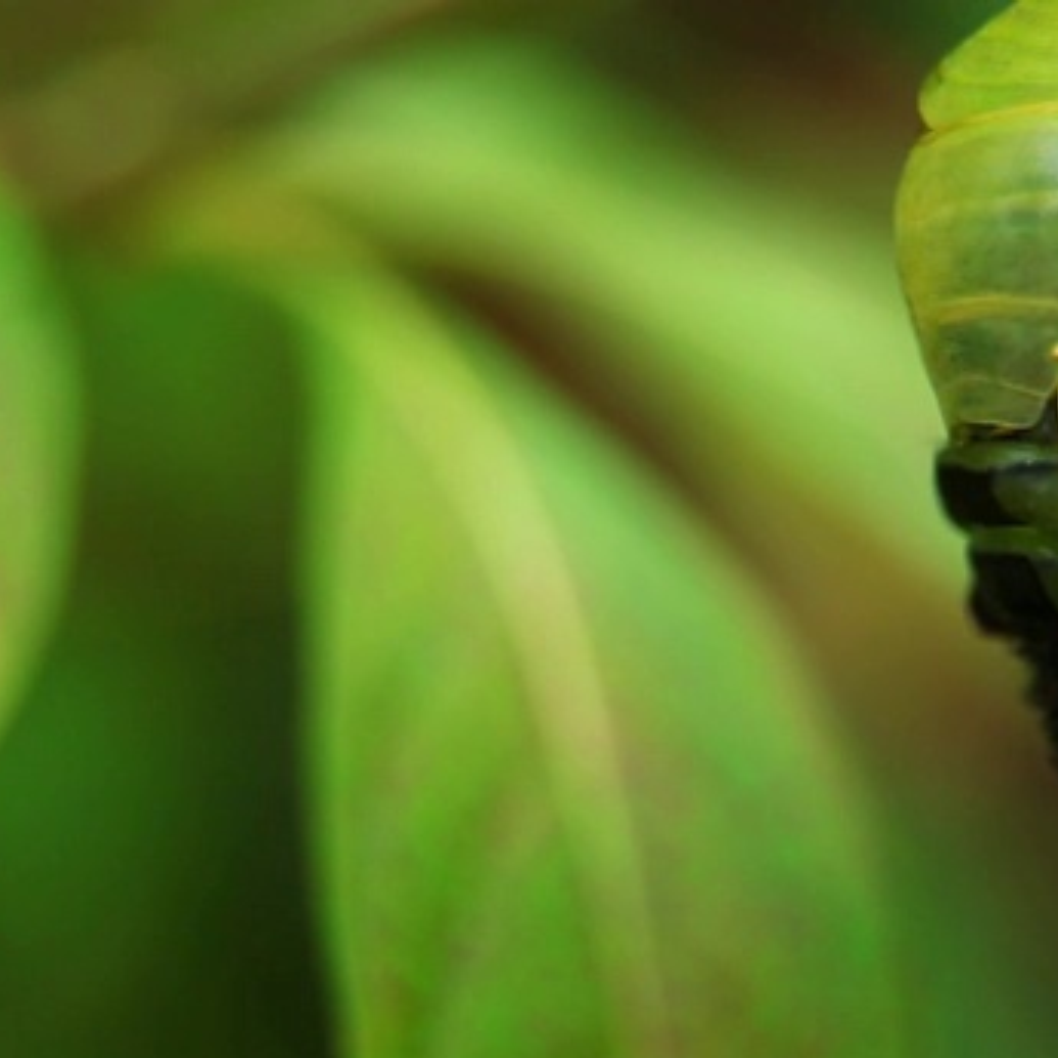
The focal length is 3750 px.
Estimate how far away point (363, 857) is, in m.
0.13
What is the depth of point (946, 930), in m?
0.20
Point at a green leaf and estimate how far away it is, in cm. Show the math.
Position in the image: (648, 277)
Endpoints: (348, 81), (955, 547)
Size in the image = sqrt((955 - 348)**2 + (547 - 81)**2) = 765 px
Physical size ~ 3.6 cm
Depth = focal length * physical size / size in the image = 3750 * 3.6 / 765 = 17.6 cm
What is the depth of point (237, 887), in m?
0.17
